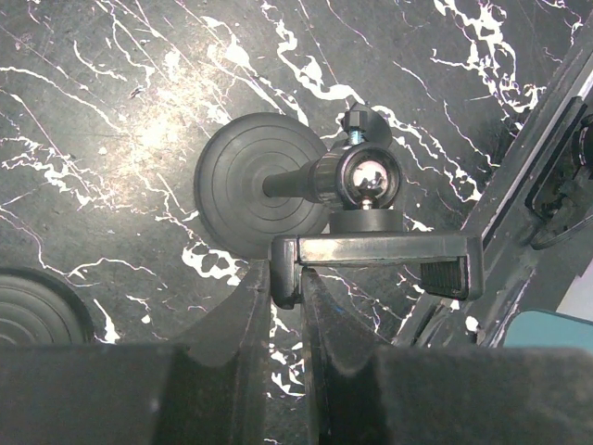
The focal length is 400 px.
depth reading for the stand at x=374, y=255: 136 mm
estimated depth of pixel x=107, y=178: 283 mm
distance camera to pixel x=445, y=263: 149 mm
range to pixel x=471, y=82: 376 mm
distance from the stand at x=374, y=255 to pixel x=205, y=52: 233 mm
pixel x=451, y=43 camera depth: 367 mm
pixel x=205, y=52 depth value: 299 mm
